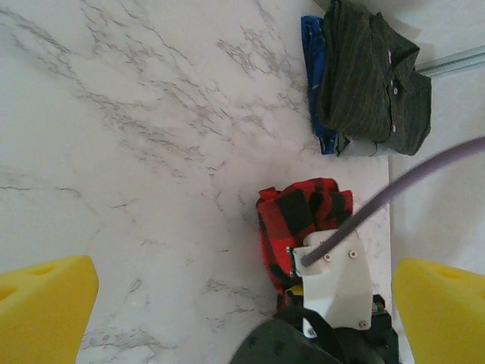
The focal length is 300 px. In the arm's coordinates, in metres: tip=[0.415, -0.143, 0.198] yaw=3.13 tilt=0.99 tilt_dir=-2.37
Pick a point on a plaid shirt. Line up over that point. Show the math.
Plaid shirt: pixel (303, 216)
Where the gripper would land: (68, 237)
Gap right in the picture: about 0.174 m
Gap up in the picture: about 0.018 m
Picture right, in the arm's axes = (cos(yaw), sin(yaw)) = (cos(3.13), sin(3.13)) = (-1.000, 0.012)
Picture up, in the arm's axes = (-sin(yaw), cos(yaw)) = (-0.012, -1.000)
Move = gap right * picture right + gap up * picture up = 0.174 * (-1.000, 0.012) + 0.018 * (-0.012, -1.000) = (-0.174, -0.016) m
Target = tip + move = (0.415, -0.143) + (-0.174, -0.016) = (0.241, -0.159) m
Length of the move = sqrt((-0.174)^2 + (-0.016)^2) = 0.175 m
Lined up already (within 0.02 m)? 0.175 >= 0.02, so no
